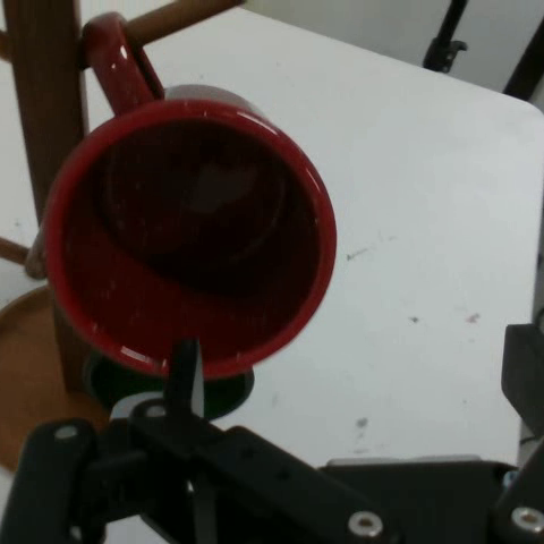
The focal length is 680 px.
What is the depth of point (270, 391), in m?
0.468
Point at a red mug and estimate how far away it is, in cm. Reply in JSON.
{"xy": [188, 220], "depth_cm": 30.1}
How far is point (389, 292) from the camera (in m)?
0.527
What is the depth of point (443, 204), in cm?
58.9
